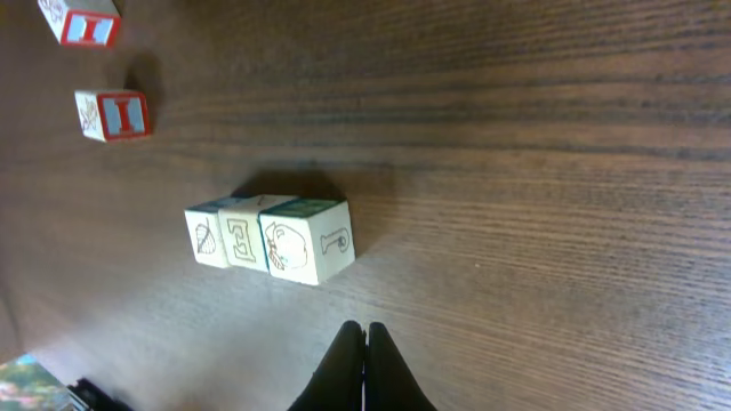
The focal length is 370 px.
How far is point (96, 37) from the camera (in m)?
0.247
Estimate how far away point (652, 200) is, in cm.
11.1
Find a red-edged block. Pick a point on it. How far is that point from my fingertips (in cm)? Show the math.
Where the fingertips would meet: at (361, 340), depth ≈ 9.5 cm
Red-edged block: at (112, 109), depth ≈ 23.6 cm
Forward = object depth - fingertip depth = 23.6 - 9.5 = 14.1 cm
Right of the fingertips ≈ -16.0 cm
Down from the fingertips ≈ -9.6 cm
Total distance = √(forward² + right² + down²) = √(14.1² + (-16.0)² + (-9.6)²) = 23.4 cm
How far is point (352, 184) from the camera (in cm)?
17.3
